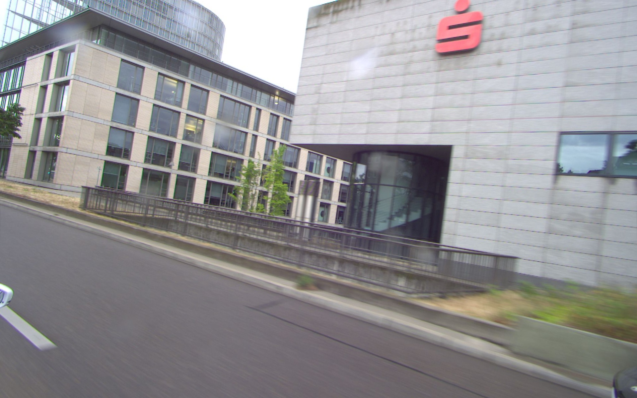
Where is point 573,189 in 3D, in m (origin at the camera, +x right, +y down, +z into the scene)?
(8.82, -0.62, 11.37)

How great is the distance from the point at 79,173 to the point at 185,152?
1135 centimetres

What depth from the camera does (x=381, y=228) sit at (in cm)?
1622

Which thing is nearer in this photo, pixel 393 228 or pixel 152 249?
pixel 152 249

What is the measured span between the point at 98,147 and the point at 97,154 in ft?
2.60

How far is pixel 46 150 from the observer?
115 feet

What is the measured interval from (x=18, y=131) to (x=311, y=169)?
3615 cm

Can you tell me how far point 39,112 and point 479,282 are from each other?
49009 mm

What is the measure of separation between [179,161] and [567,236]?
39.4m

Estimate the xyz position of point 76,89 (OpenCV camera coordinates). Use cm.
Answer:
(-2505, -1175, 3372)

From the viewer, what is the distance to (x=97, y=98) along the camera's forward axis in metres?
34.8

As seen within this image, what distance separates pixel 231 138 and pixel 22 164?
23.9 metres

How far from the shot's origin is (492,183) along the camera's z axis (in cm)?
1270

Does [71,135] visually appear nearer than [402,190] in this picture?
No

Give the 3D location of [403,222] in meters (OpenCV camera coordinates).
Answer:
(4.10, 0.67, 16.06)

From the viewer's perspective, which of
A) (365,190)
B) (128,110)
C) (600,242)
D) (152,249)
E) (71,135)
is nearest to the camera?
(152,249)

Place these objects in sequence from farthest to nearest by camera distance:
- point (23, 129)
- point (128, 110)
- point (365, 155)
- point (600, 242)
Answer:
point (23, 129)
point (128, 110)
point (365, 155)
point (600, 242)

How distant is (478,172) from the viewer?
42.6ft

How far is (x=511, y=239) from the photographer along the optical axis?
39.9 ft

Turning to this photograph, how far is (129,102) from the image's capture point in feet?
122

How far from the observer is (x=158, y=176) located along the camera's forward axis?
143 feet

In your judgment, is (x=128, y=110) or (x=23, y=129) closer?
(x=128, y=110)

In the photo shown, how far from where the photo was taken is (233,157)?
4459 cm
